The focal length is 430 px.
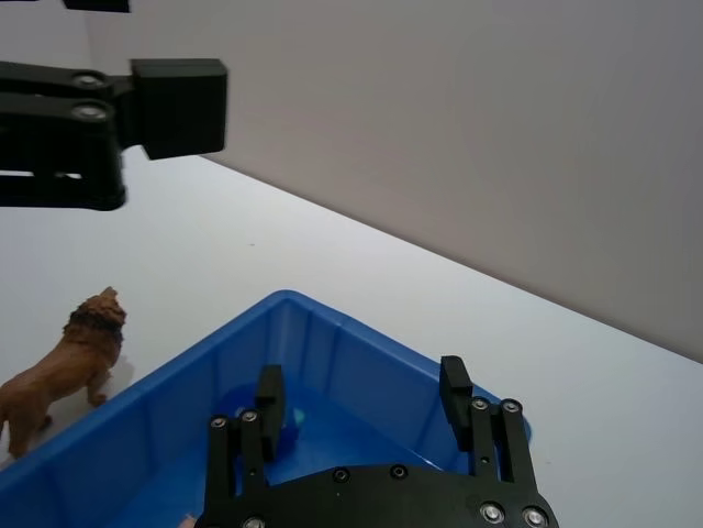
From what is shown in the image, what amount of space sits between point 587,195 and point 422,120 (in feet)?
0.62

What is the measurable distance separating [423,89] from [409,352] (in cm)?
31.6

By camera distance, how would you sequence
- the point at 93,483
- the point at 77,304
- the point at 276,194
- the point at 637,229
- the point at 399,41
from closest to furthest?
the point at 93,483, the point at 77,304, the point at 637,229, the point at 399,41, the point at 276,194

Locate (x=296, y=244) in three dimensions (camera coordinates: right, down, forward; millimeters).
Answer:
(-61, -22, 493)

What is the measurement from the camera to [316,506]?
0.09 metres

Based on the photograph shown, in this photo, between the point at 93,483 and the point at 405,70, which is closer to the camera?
the point at 93,483

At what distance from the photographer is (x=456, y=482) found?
0.09 meters

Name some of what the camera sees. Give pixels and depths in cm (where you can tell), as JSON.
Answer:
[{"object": "brown doll", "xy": [60, 369], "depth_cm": 24.8}, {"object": "blue doll", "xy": [291, 420]}]

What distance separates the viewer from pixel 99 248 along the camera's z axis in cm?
43.0

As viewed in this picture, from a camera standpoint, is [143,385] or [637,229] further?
[637,229]

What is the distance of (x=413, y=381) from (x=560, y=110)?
309mm

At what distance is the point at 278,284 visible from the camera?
1.406 ft

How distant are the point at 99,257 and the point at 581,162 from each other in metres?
0.48

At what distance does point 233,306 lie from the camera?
39.3cm

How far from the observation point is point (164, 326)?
0.36 meters

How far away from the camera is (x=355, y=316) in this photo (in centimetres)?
40.8

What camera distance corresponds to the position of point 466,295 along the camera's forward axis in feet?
1.52

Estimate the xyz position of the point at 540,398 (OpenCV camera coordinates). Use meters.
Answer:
(0.159, 0.111, 0.357)
